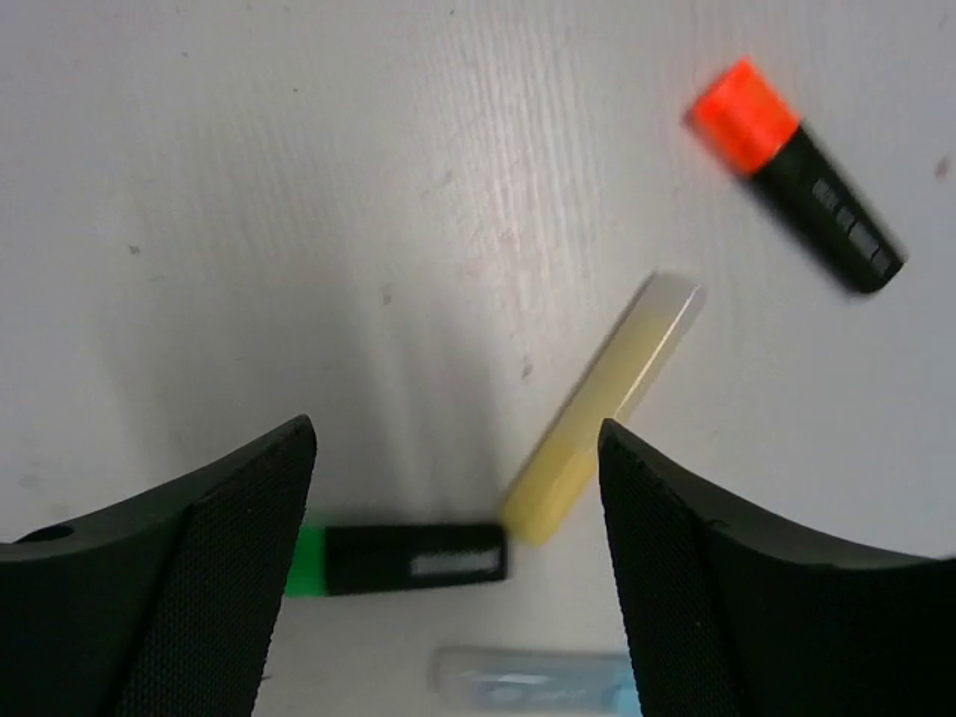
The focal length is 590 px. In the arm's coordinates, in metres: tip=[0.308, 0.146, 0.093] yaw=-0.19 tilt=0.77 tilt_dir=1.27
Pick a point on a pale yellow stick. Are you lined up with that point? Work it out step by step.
Pale yellow stick: at (605, 404)
Going straight down, the gripper lands at: (439, 384)
Offset right in the image ≈ 0.062 m
Offset up in the image ≈ -0.006 m
Image right, in the arm's axes = (cos(yaw), sin(yaw)) = (cos(-0.19), sin(-0.19)) = (0.982, -0.189)
Image up, in the arm's axes = (-sin(yaw), cos(yaw)) = (0.189, 0.982)
Move = offset right × image right + offset up × image up = 0.062 × (0.982, -0.189) + (-0.006) × (0.189, 0.982) = (0.060, -0.018) m
New position = tip + move = (0.308, 0.146) + (0.060, -0.018) = (0.368, 0.128) m
Distance to move = √(0.060² + (-0.018)²) = 0.063 m
Lined up (within 0.02 m)? 0.063 ≥ 0.02, so no
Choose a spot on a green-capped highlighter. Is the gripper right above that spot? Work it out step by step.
Green-capped highlighter: at (396, 556)
Going straight down, the gripper lands at: (439, 384)
Offset right in the image ≈ -0.017 m
Offset up in the image ≈ -0.065 m
Image right, in the arm's axes = (cos(yaw), sin(yaw)) = (cos(-0.19), sin(-0.19)) = (0.982, -0.189)
Image up, in the arm's axes = (-sin(yaw), cos(yaw)) = (0.189, 0.982)
Move = offset right × image right + offset up × image up = -0.017 × (0.982, -0.189) + (-0.065) × (0.189, 0.982) = (-0.029, -0.061) m
New position = tip + move = (0.308, 0.146) + (-0.029, -0.061) = (0.279, 0.085) m
Distance to move = √((-0.029)² + (-0.061)²) = 0.068 m
Lined up (within 0.02 m)? 0.068 ≥ 0.02, so no
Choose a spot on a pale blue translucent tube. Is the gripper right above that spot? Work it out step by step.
Pale blue translucent tube: at (531, 675)
Going straight down, the gripper lands at: (439, 384)
Offset right in the image ≈ 0.037 m
Offset up in the image ≈ -0.120 m
Image right, in the arm's axes = (cos(yaw), sin(yaw)) = (cos(-0.19), sin(-0.19)) = (0.982, -0.189)
Image up, in the arm's axes = (-sin(yaw), cos(yaw)) = (0.189, 0.982)
Move = offset right × image right + offset up × image up = 0.037 × (0.982, -0.189) + (-0.120) × (0.189, 0.982) = (0.014, -0.125) m
New position = tip + move = (0.308, 0.146) + (0.014, -0.125) = (0.322, 0.021) m
Distance to move = √(0.014² + (-0.125)²) = 0.126 m
Lined up (within 0.02 m)? 0.126 ≥ 0.02, so no
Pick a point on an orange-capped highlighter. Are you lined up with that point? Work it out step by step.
Orange-capped highlighter: at (792, 172)
Going straight down, the gripper lands at: (439, 384)
Offset right in the image ≈ 0.130 m
Offset up in the image ≈ 0.082 m
Image right, in the arm's axes = (cos(yaw), sin(yaw)) = (cos(-0.19), sin(-0.19)) = (0.982, -0.189)
Image up, in the arm's axes = (-sin(yaw), cos(yaw)) = (0.189, 0.982)
Move = offset right × image right + offset up × image up = 0.130 × (0.982, -0.189) + 0.082 × (0.189, 0.982) = (0.143, 0.056) m
New position = tip + move = (0.308, 0.146) + (0.143, 0.056) = (0.451, 0.202) m
Distance to move = √(0.143² + 0.056²) = 0.154 m
Lined up (within 0.02 m)? 0.154 ≥ 0.02, so no
